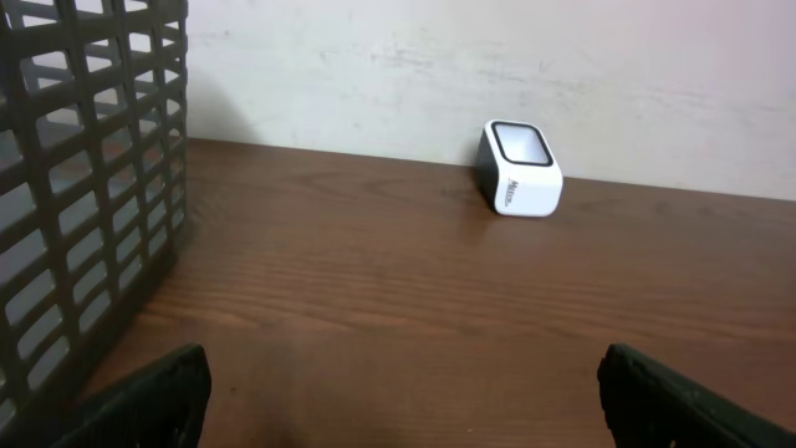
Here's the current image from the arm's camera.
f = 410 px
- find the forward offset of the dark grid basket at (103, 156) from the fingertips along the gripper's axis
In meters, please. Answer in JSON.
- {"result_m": 0.14}
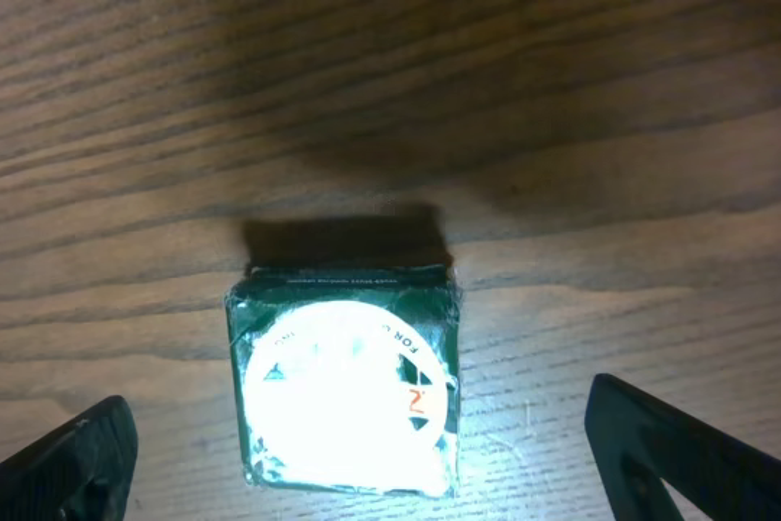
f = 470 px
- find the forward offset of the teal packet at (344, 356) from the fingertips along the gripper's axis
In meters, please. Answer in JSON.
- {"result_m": 0.03}
